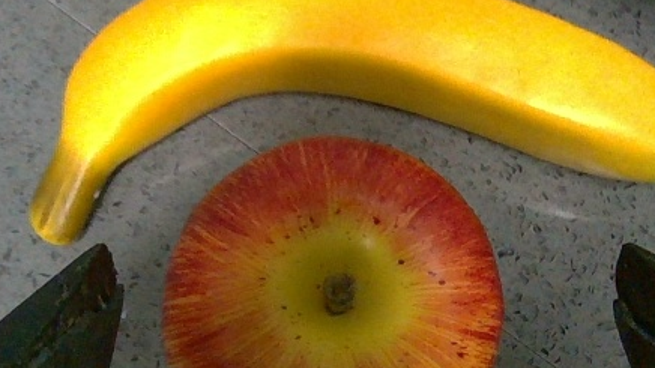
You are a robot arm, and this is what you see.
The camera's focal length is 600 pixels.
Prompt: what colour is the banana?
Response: bright yellow

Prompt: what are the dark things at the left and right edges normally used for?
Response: they look like gripper fingers, which are used for grabbing and holding things.

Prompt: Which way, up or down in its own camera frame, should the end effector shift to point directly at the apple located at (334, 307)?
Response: down

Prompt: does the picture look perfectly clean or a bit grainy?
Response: it looks a bit grainy, with some shiny highlights on the fruit.

